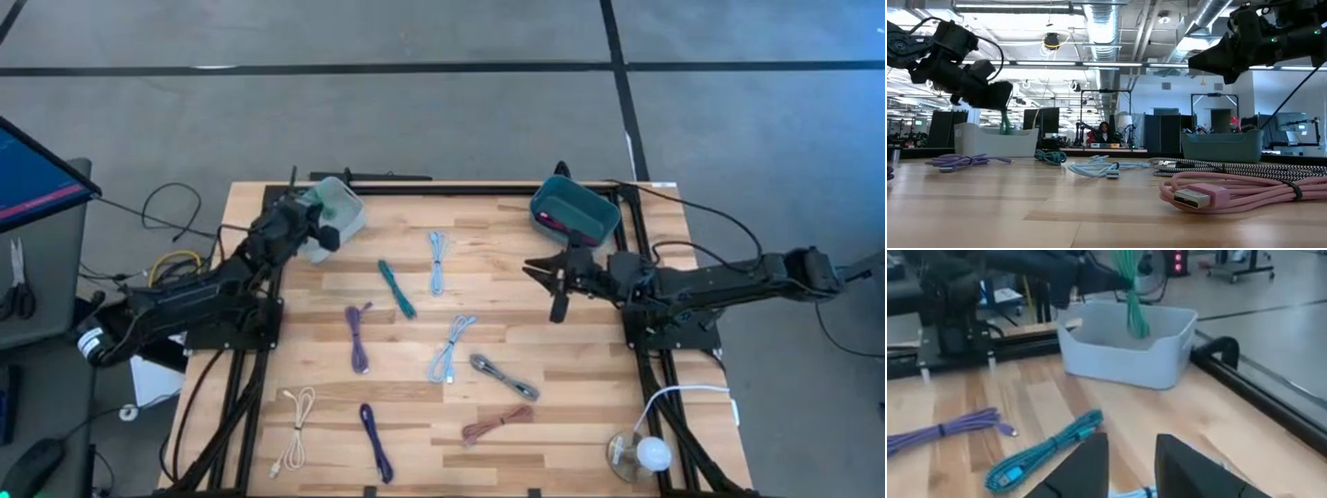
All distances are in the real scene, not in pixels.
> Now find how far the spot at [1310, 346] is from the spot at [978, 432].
3.12 meters
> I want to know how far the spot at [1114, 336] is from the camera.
0.71 meters
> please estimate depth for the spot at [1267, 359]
2.90 meters
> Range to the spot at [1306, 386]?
2.51 meters
